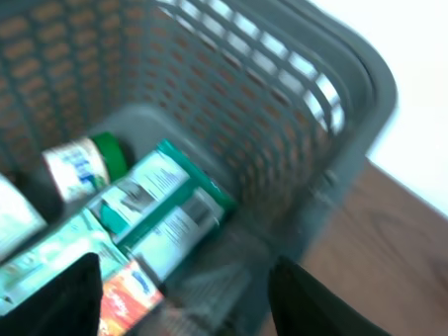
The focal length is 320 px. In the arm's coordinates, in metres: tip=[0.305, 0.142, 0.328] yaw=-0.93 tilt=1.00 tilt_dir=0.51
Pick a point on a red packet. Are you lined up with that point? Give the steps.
Red packet: pixel (133, 295)
Where the gripper would land, going straight down: (125, 324)
Error right in the image ≈ 0.005 m
Error up in the image ≈ 0.028 m
Image right, in the arm's axes = (cos(yaw), sin(yaw)) = (cos(-0.93), sin(-0.93)) = (0.598, -0.802)
Image up, in the arm's axes = (-sin(yaw), cos(yaw)) = (0.802, 0.598)
Move = error right × image right + error up × image up = 0.005 × (0.598, -0.802) + 0.028 × (0.802, 0.598) = (0.025, 0.013) m
Goal = tip + move = (0.305, 0.142) + (0.025, 0.013) = (0.330, 0.155) m
Length of the move = √(0.025² + 0.013²) = 0.028 m
Lined up (within 0.02 m)? 0.028 ≥ 0.02, so no
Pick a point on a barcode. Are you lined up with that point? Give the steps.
Barcode: pixel (196, 208)
Where the gripper would land, going straight down: (125, 324)
Error right in the image ≈ 0.079 m
Error up in the image ≈ 0.142 m
Image right, in the arm's axes = (cos(yaw), sin(yaw)) = (cos(-0.93), sin(-0.93)) = (0.598, -0.802)
Image up, in the arm's axes = (-sin(yaw), cos(yaw)) = (0.802, 0.598)
Move = error right × image right + error up × image up = 0.079 × (0.598, -0.802) + 0.142 × (0.802, 0.598) = (0.161, 0.022) m
Goal = tip + move = (0.305, 0.142) + (0.161, 0.022) = (0.466, 0.164) m
Length of the move = √(0.161² + 0.022²) = 0.162 m
Lined up (within 0.02 m)? 0.162 ≥ 0.02, so no
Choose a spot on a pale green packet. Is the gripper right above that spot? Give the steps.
Pale green packet: pixel (9, 285)
Where the gripper would land, going straight down: (125, 324)
Error right in the image ≈ -0.122 m
Error up in the image ≈ 0.034 m
Image right, in the arm's axes = (cos(yaw), sin(yaw)) = (cos(-0.93), sin(-0.93)) = (0.598, -0.802)
Image up, in the arm's axes = (-sin(yaw), cos(yaw)) = (0.802, 0.598)
Move = error right × image right + error up × image up = -0.122 × (0.598, -0.802) + 0.034 × (0.802, 0.598) = (-0.046, 0.118) m
Goal = tip + move = (0.305, 0.142) + (-0.046, 0.118) = (0.259, 0.260) m
Length of the move = √((-0.046)² + 0.118²) = 0.127 m
Lined up (within 0.02 m)? 0.127 ≥ 0.02, so no
